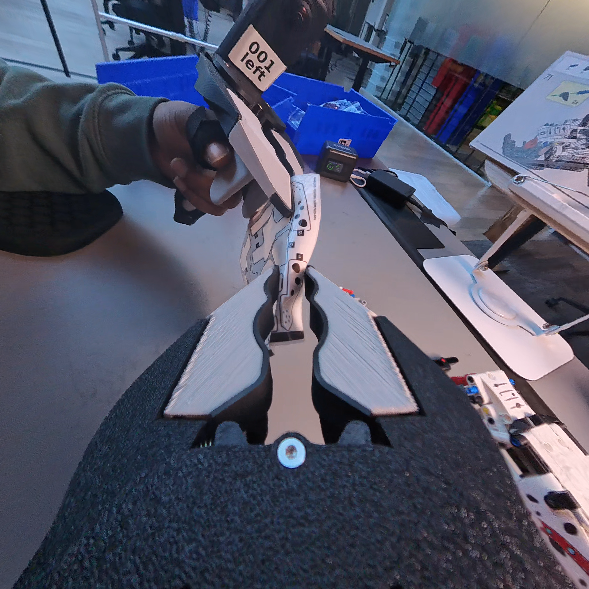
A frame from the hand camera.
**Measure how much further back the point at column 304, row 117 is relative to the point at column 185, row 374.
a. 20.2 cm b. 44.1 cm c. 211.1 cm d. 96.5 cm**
b. 44.1 cm

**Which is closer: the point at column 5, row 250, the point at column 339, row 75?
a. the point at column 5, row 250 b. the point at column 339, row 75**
a. the point at column 5, row 250

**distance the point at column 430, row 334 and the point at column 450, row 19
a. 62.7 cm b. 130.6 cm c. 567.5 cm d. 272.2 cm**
c. 567.5 cm

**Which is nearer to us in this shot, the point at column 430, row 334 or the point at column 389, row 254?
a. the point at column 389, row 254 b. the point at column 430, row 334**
b. the point at column 430, row 334

